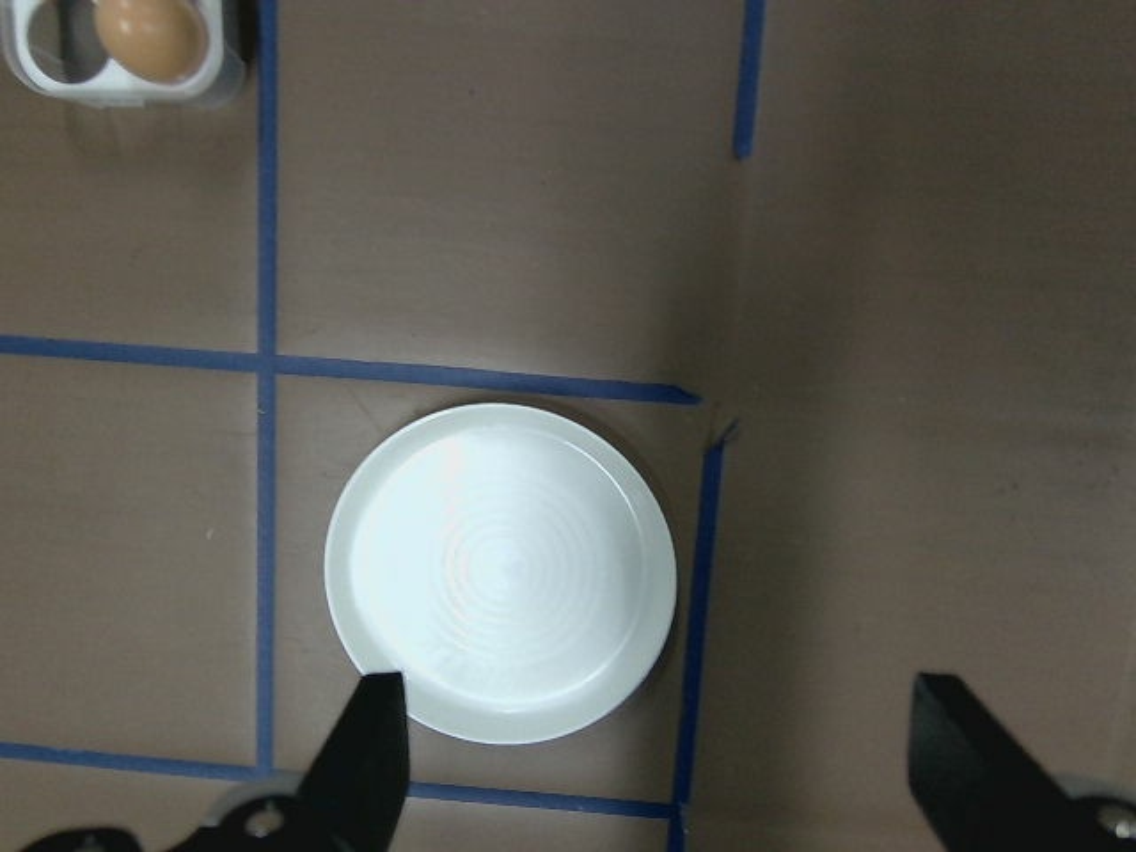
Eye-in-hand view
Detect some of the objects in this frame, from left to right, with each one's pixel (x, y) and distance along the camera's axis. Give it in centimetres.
white egg tray: [220, 73]; 38.5 cm
white plate: [517, 572]; 44.1 cm

